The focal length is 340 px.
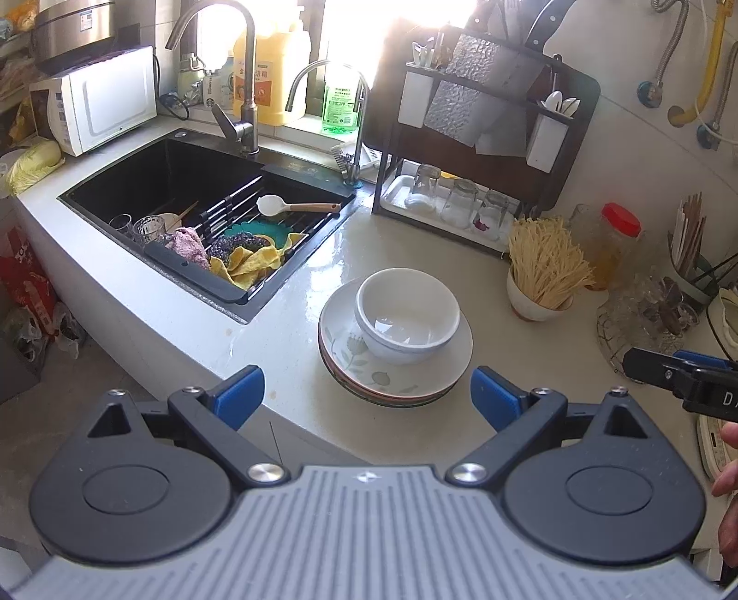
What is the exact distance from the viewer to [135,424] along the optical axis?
0.216ft

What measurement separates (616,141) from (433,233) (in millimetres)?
427

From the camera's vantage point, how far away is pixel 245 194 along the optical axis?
0.70 meters

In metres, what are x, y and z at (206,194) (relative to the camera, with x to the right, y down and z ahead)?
(-0.459, -0.270, 0.872)

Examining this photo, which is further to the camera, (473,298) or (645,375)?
(473,298)

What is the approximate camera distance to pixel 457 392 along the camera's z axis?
411 mm

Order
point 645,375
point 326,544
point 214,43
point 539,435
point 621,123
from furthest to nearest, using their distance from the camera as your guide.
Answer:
point 214,43 → point 621,123 → point 645,375 → point 539,435 → point 326,544

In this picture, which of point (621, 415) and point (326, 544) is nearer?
point (326, 544)

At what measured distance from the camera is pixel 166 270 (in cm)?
47.2

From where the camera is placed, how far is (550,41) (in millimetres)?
443

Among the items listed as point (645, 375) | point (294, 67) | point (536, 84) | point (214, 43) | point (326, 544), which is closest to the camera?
point (326, 544)

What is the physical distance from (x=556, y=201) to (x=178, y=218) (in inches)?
35.07

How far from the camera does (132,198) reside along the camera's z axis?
0.81m

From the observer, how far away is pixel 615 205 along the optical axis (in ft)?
1.80

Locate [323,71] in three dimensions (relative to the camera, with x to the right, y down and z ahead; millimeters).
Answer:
(-122, -583, 784)

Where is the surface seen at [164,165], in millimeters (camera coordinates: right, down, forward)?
(-620, -378, 864)

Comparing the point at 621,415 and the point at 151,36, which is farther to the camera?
the point at 151,36

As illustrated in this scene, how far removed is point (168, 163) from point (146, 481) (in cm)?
108.5

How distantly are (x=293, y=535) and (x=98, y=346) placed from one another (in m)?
1.69

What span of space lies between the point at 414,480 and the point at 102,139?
1143 mm

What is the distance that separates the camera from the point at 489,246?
611 millimetres

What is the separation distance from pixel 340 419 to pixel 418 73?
496mm

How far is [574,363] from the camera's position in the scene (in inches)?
18.41
